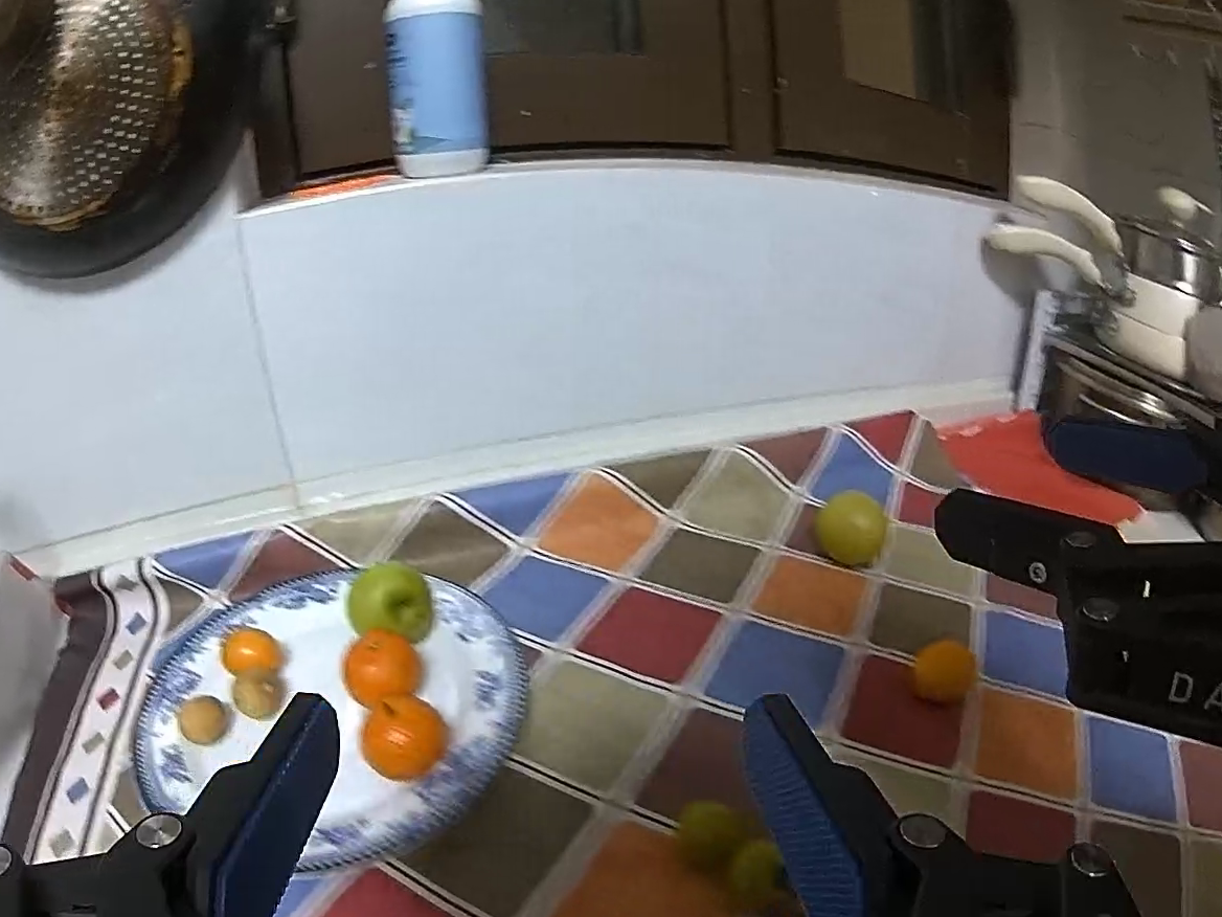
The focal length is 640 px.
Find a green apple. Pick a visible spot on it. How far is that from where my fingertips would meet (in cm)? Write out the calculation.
Where the fingertips would meet: pixel (538, 700), depth ≈ 13.1 cm
Green apple: pixel (387, 595), depth ≈ 33.8 cm
Ahead = object depth − fingertip depth = 33.8 − 13.1 = 20.7 cm
Right of the fingertips ≈ -8.2 cm
Down from the fingertips ≈ -0.2 cm
Straight-line distance = √(ahead² + right² + down²) = √(20.7² + (-8.2)² + (-0.2)²) = 22.3 cm
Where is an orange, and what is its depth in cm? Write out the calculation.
Pixel: (404, 736)
Edges: (373, 708), (432, 767)
Size in the image = √((432 − 373)² + (767 − 708)²) = 83 px
Real size ≈ 3.7 cm
Distance = focal length × real size / size in the image = 640 × 3.7 / 83 = 28.5 cm
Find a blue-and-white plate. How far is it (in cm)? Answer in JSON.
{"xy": [474, 665], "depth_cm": 33.6}
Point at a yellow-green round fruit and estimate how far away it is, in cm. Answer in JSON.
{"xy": [852, 523], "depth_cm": 38.1}
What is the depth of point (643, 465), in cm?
45.2
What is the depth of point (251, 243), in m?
0.333
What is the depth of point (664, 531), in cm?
44.9
